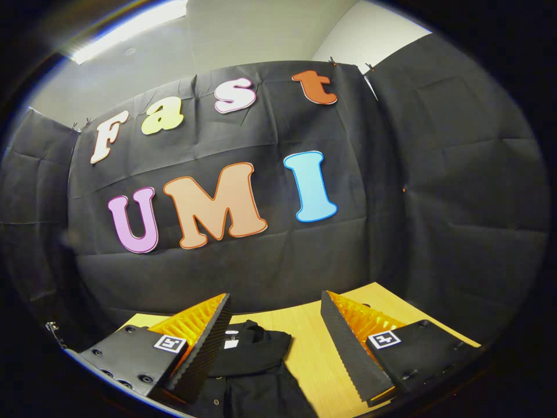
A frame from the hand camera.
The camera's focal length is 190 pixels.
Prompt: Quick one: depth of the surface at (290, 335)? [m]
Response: 0.460 m

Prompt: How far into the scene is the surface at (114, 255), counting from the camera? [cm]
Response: 61.9 cm

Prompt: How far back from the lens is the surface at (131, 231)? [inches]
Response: 25.1 in

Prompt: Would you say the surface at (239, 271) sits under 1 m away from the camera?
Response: yes

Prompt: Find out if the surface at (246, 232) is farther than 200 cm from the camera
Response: no

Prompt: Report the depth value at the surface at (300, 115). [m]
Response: 0.678 m

